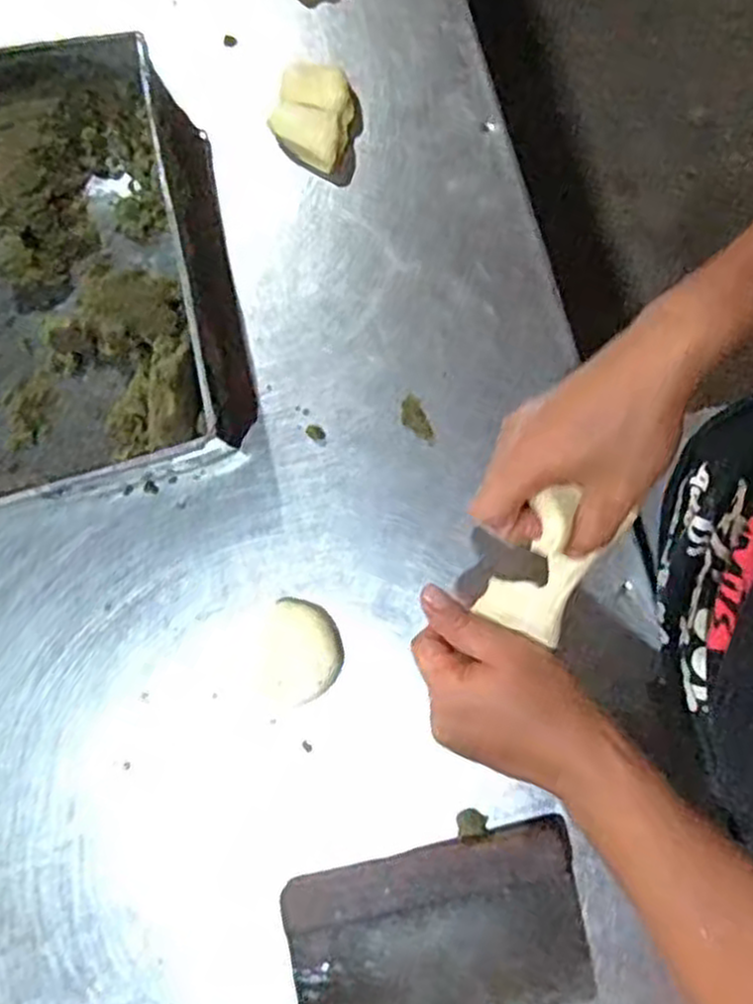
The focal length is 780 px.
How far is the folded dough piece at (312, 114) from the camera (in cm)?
65.2
